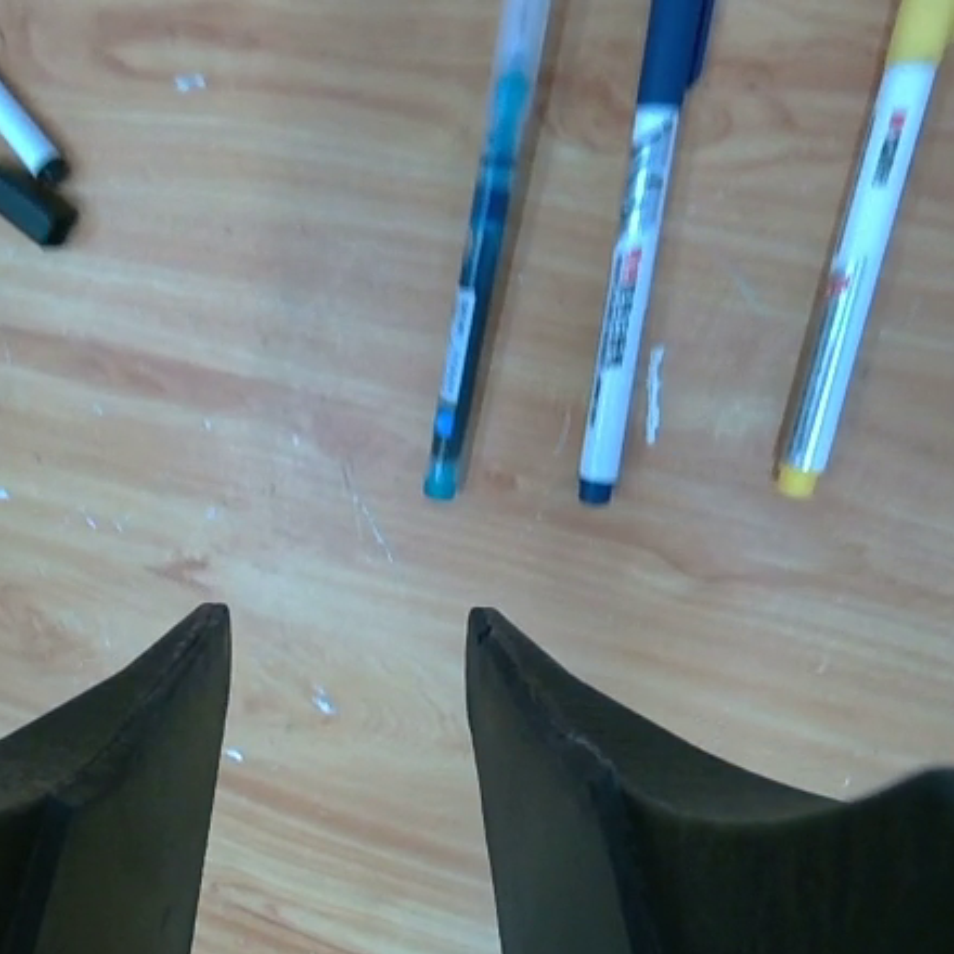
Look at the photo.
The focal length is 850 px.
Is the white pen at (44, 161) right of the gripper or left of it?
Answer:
Left
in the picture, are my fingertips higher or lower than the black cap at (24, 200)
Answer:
Lower
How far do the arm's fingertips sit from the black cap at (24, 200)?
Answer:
~17.7 cm
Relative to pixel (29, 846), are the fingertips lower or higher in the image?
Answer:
Higher
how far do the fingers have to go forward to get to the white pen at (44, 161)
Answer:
~15.6 cm
